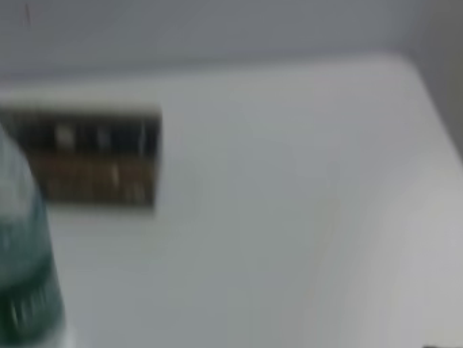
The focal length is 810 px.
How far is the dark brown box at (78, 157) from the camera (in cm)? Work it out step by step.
True size ≈ 6.7 cm
Endpoints: (77, 205), (80, 110)
Apparent size = sqrt((80 - 77)^2 + (205 - 110)^2) = 95 px
Distance = focal length * true size / apparent size = 810 * 6.7 / 95 = 57.1 cm
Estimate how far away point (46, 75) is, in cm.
71.4
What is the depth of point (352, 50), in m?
0.71
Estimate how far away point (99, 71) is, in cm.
71.6
